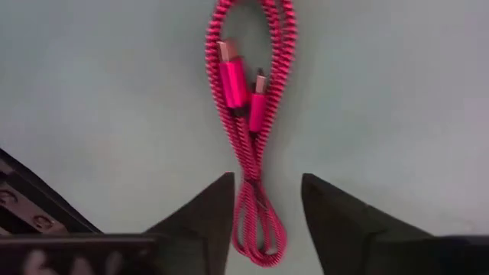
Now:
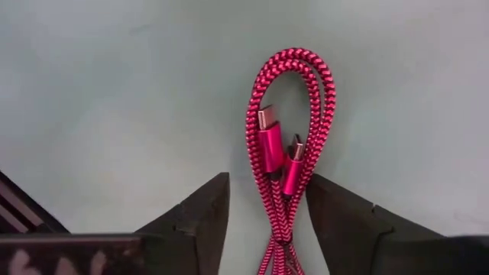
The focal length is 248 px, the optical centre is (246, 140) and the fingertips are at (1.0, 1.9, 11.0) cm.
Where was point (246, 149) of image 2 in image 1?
[208, 84]
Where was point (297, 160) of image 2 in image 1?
[259, 93]
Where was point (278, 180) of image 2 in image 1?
[243, 117]
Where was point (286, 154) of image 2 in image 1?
[249, 91]
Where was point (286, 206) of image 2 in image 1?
[252, 143]
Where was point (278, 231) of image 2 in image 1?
[247, 169]
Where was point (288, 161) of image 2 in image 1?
[251, 96]
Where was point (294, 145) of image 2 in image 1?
[256, 79]
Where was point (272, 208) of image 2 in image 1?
[239, 147]
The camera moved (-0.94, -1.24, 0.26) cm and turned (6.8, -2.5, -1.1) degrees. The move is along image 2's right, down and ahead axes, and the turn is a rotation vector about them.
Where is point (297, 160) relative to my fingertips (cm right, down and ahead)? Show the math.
Same point in image 1: (259, 93)
Lens distortion: small
Corrected for the turn = (259, 93) rotated by (-6.8, 2.5, 1.1) degrees = (270, 123)
Shift in y = 123 - 160 = -37 px
Pixels from centre = 123 - 140 = -17 px
Depth = (focal length * move down - pixels from centre * move ahead) / shift = (248 * (-1.24) - (-17) * 0.26) / (-37) = (-307.52 - (-4.42)) / (-37) = -303.1 / (-37) = 8.2 cm
Right of the camera = (x - centre x) * depth / focal length = (297 - 246) * 8.2 / 248 = 1.7 cm
Down from the camera = (y - centre y) * depth / focal length = (160 - 140) * 8.2 / 248 = 0.7 cm
Offset = (right, down, depth) - fingertips = (1.7, 0.7, 8.2) - (1.0, 1.9, 11.0) = (0.7, -1.2, -2.8) cm
Would the fingertips close on that exact spot? no
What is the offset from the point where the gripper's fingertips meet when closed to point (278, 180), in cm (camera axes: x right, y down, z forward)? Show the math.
Same point in image 1: (243, 117)
Lens distortion: small
Corrected for the turn = (243, 117) rotated by (-6.8, 2.5, 1.1) degrees = (254, 147)
Shift in y = 147 - 180 = -33 px
Pixels from centre = 147 - 140 = 7 px
Depth = (focal length * move down - pixels from centre * move ahead) / shift = (248 * (-1.24) - 7 * 0.26) / (-33) = (-307.52 - 1.82) / (-33) = -309.34 / (-33) = 9.4 cm
Right of the camera = (x - centre x) * depth / focal length = (278 - 246) * 9.4 / 248 = 1.2 cm
Down from the camera = (y - centre y) * depth / focal length = (180 - 140) * 9.4 / 248 = 1.5 cm
Offset = (right, down, depth) - fingertips = (1.2, 1.5, 9.4) - (1.0, 1.9, 11.0) = (0.2, -0.4, -1.6) cm
Would the fingertips close on that exact spot? yes
